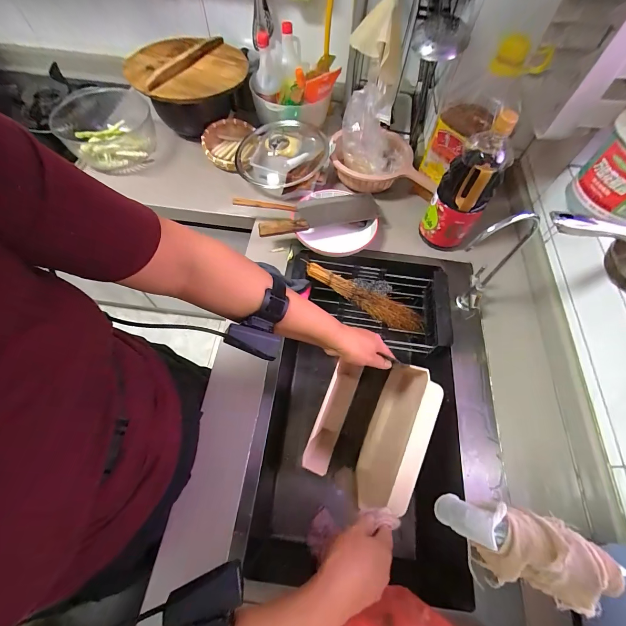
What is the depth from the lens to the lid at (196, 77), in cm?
77.6
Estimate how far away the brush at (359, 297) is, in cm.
71.1
